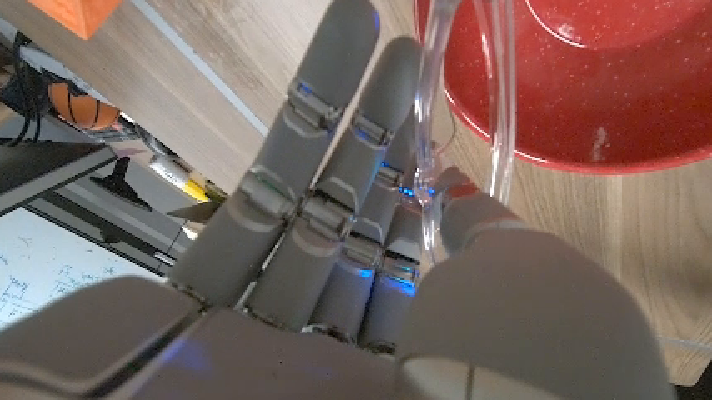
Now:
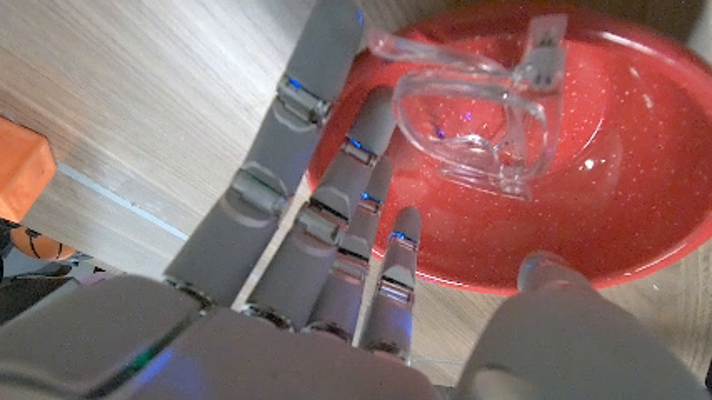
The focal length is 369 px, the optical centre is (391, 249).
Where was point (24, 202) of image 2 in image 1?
[94, 19]
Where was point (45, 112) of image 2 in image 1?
out of view
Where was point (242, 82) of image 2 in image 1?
out of view
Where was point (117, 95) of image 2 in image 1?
out of view
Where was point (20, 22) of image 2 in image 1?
out of view
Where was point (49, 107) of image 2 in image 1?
out of view
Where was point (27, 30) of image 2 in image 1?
out of view
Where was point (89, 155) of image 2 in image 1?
out of view
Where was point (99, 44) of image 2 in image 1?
out of view
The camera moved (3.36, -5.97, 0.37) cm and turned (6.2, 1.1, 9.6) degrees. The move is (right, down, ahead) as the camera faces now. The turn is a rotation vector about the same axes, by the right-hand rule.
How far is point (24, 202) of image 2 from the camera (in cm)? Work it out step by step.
Same point in image 1: (94, 19)
Lens distortion: small, but non-square pixels can throw off triangulation
Estimated depth ≈ 29.6 cm
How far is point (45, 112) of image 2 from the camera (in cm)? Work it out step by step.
Same point in image 1: out of view, so can't triangulate
Estimated depth ≈ 25.9 cm
